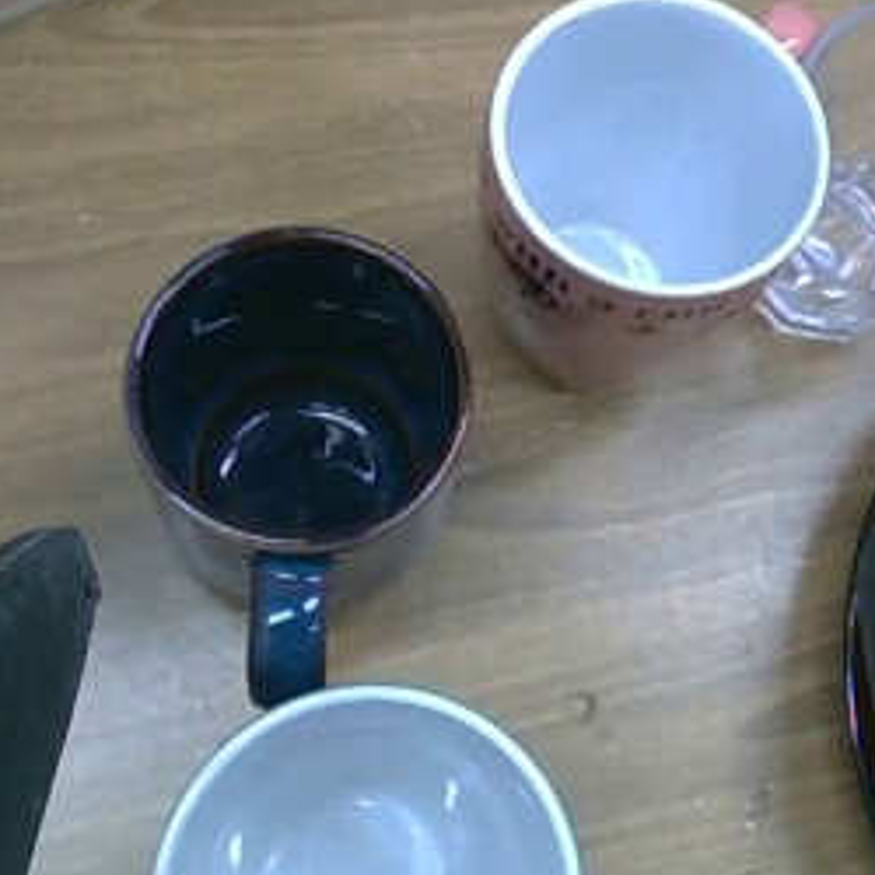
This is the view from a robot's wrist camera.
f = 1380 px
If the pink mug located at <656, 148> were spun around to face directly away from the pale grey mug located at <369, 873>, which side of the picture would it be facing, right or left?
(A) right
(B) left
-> (A) right
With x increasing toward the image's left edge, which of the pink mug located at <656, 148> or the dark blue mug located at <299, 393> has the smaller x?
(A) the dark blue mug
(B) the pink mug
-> (B) the pink mug
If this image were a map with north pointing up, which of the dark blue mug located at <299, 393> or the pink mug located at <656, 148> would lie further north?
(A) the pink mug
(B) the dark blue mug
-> (A) the pink mug
